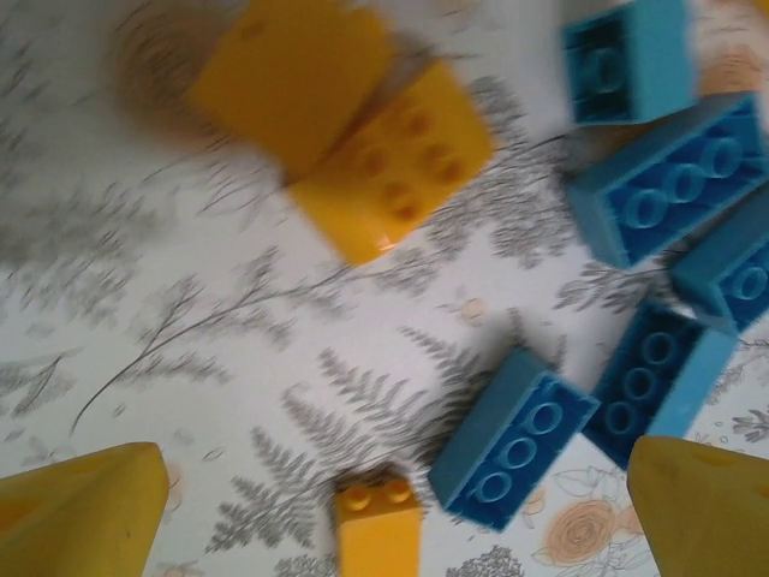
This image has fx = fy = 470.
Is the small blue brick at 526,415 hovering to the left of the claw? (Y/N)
N

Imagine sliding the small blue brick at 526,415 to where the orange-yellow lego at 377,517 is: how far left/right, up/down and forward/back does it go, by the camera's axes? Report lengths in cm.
5.4 to the left, 3.9 down and 0.4 forward

